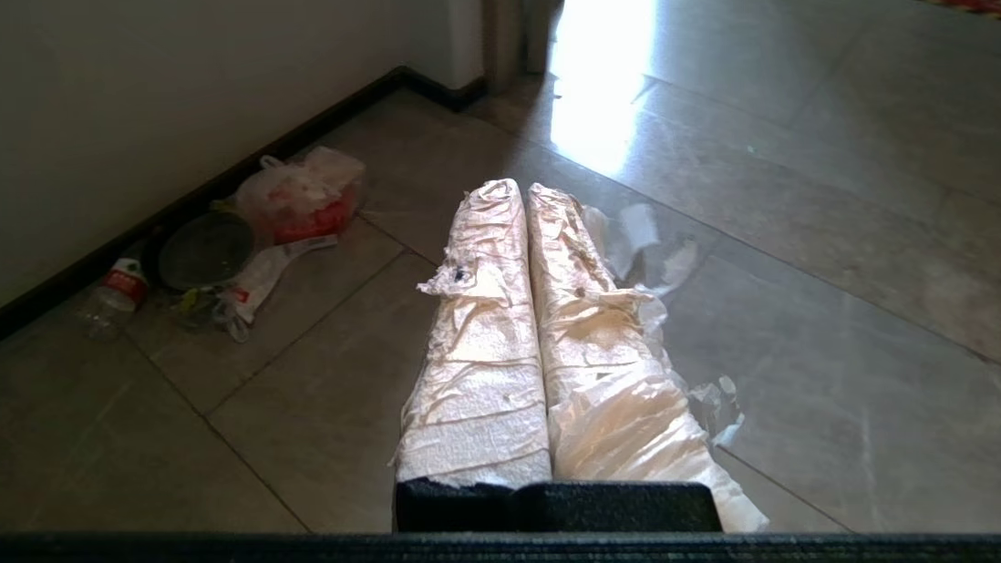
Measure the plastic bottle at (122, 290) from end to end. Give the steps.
Real size: about 13.2 cm
Edges: (89, 337), (141, 264)
Apparent size = sqrt((141 - 89)^2 + (337 - 264)^2) = 90 px
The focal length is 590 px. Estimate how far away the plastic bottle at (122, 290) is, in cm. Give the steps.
Depth = focal length * real size / apparent size = 590 * 13.2 / 90 = 86.5 cm
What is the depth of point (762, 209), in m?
1.057
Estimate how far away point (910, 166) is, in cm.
113.1
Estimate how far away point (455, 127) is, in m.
1.250
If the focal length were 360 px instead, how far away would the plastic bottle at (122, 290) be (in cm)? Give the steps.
Depth = focal length * real size / apparent size = 360 * 13.2 / 90 = 52.8 cm
